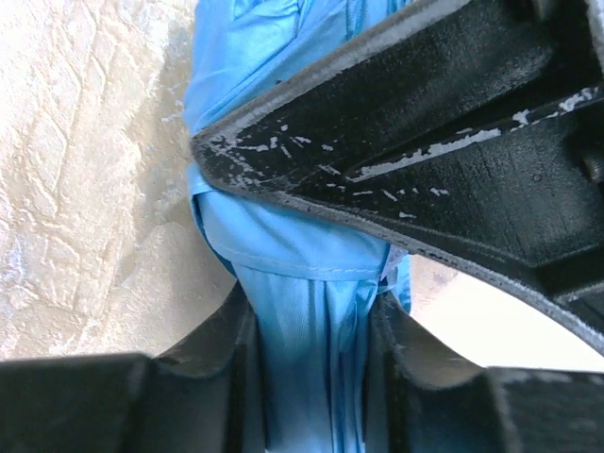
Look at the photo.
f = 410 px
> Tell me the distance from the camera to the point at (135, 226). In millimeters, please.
That's 138 mm.
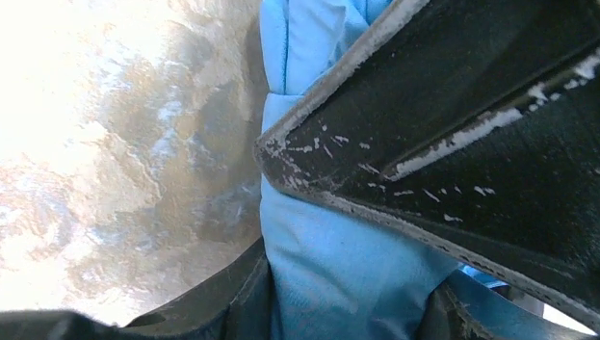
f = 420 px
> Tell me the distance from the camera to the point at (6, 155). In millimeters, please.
That's 110 mm.
